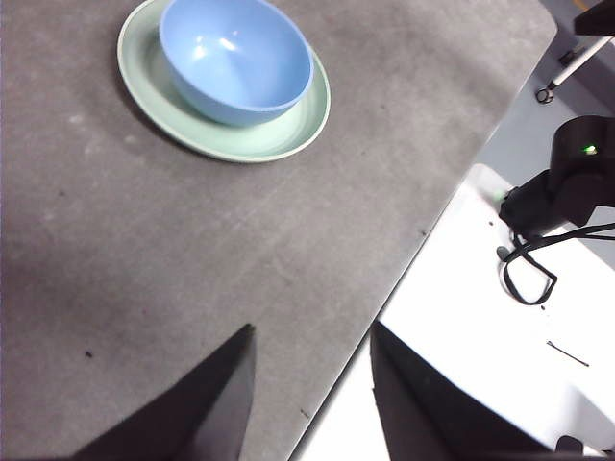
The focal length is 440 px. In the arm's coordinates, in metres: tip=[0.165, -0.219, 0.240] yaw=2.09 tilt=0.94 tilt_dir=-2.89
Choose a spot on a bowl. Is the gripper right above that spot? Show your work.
Bowl: pixel (235, 58)
Where the gripper would land: (210, 429)
Offset right in the picture: about -0.016 m, ignoring height (the point only appears right of the landing spot because of the viewpoint)
Offset up in the picture: about 0.340 m
Picture right, in the arm's axes = (cos(yaw), sin(yaw)) = (cos(2.09), sin(2.09)) = (-0.496, 0.868)
Picture up, in the arm's axes = (-sin(yaw), cos(yaw)) = (-0.868, -0.496)
Move = offset right * picture right + offset up * picture up = -0.016 * (-0.496, 0.868) + 0.340 * (-0.868, -0.496) = (-0.287, -0.183) m
Target = tip + move = (0.165, -0.219) + (-0.287, -0.183) = (-0.122, -0.402) m
Length of the move = sqrt((-0.287)^2 + (-0.183)^2) = 0.340 m
Lined up (within 0.02 m)? 0.340 >= 0.02, so no
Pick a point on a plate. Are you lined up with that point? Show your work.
Plate: pixel (288, 134)
Where the gripper would land: (210, 429)
Offset right in the picture: about 0.044 m
Offset up in the picture: about 0.267 m
Picture right, in the arm's axes = (cos(yaw), sin(yaw)) = (cos(2.09), sin(2.09)) = (-0.496, 0.868)
Picture up, in the arm's axes = (-sin(yaw), cos(yaw)) = (-0.868, -0.496)
Move = offset right * picture right + offset up * picture up = 0.044 * (-0.496, 0.868) + 0.267 * (-0.868, -0.496) = (-0.254, -0.094) m
Target = tip + move = (0.165, -0.219) + (-0.254, -0.094) = (-0.089, -0.313) m
Length of the move = sqrt((-0.254)^2 + (-0.094)^2) = 0.271 m
Lined up (within 0.02 m)? 0.271 >= 0.02, so no
